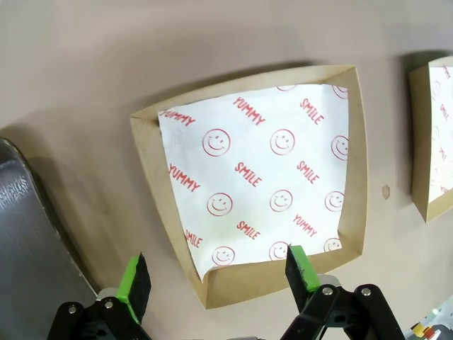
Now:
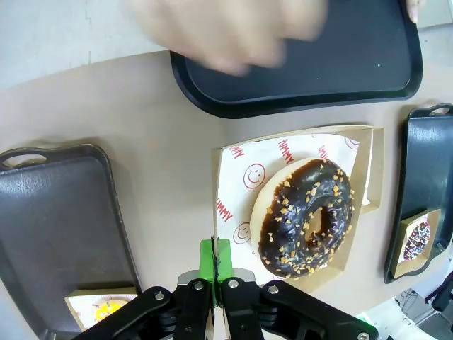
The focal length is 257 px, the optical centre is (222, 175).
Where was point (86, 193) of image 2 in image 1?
[23, 223]
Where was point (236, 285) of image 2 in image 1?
on the gripper
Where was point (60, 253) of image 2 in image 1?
[24, 310]
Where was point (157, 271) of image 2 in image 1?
[169, 327]
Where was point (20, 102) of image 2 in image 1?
out of view
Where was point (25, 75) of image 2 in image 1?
out of view
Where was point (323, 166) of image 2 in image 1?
moved
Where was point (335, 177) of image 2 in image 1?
moved
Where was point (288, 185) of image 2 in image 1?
moved
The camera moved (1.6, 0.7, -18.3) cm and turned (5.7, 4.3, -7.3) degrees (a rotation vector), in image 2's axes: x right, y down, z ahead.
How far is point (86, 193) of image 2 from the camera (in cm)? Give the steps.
Match in image 1: (23, 223)
Lens distortion: too large to triangulate
Estimated depth ≈ 32.6 cm
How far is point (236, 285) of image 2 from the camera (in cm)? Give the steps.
Match in image 1: it moves with the camera, so can't triangulate
Estimated depth ≈ 10.3 cm
